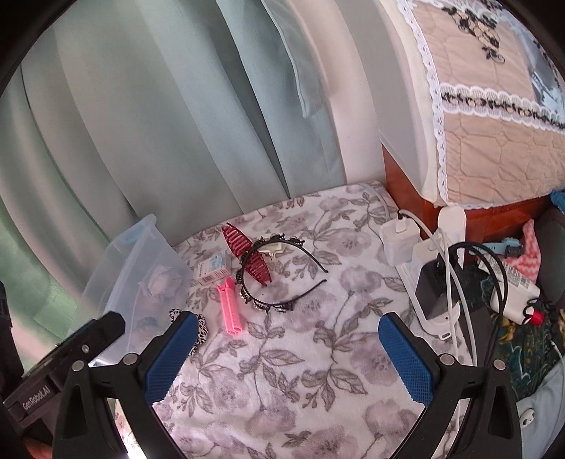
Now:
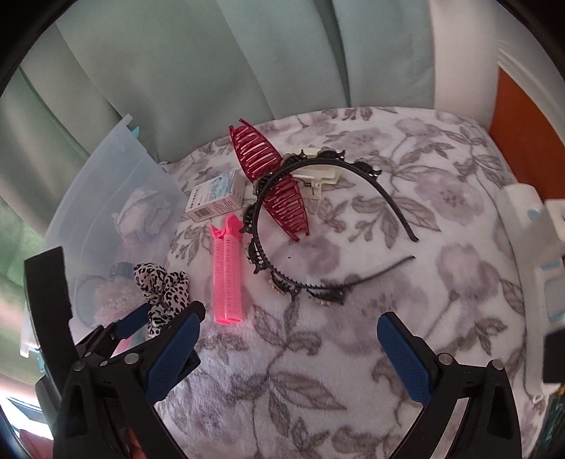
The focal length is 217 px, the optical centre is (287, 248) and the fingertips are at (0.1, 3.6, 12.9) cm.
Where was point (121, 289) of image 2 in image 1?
[150, 332]
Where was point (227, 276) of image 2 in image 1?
[231, 308]
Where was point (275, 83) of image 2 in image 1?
[241, 191]
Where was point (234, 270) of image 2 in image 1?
[234, 305]
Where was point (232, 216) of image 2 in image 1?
[228, 278]
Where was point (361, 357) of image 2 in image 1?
[305, 332]
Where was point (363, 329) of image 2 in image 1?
[304, 319]
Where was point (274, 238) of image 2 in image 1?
[253, 286]
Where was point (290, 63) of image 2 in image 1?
[249, 178]
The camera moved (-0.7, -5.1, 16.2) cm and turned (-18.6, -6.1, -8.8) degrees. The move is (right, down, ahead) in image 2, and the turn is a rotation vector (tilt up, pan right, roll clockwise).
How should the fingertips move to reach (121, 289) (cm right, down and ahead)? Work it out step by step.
Match in image 1: (150, 332)
Lens distortion: too large to triangulate
Depth ~ 20.3 cm
Right of the camera ~ -20.3 cm
Down from the camera ~ 5.0 cm
From the fingertips = (right, down, depth) - fingertips = (-20.3, 5.0, 20.3) - (0.1, 3.6, 12.9) = (-20.4, 1.4, 7.4) cm
Between the fingers? no
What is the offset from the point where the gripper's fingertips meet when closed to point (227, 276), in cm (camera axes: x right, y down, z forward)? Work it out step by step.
Match in image 1: (231, 308)
Lens distortion: small
Without the rotation = (231, 308) rotated by (18.6, 6.1, 8.8) degrees = (254, 229)
Parallax in y = 229 - 276 = -47 px
Pixels from centre = 229 - 248 = -19 px
Depth = (focal length * move down - pixels from centre * move ahead) / parallax = (217 * (-5.1) - (-19) * 16.2) / (-47) = (-1106.7 - (-307.8)) / (-47) = -798.9 / (-47) = 17.0 cm
Right of the camera ~ -4.9 cm
Down from the camera ~ 2.3 cm
From the fingertips = (right, down, depth) - fingertips = (-4.9, 2.3, 17.0) - (0.1, 3.6, 12.9) = (-5.0, -1.3, 4.1) cm
Between the fingers? no
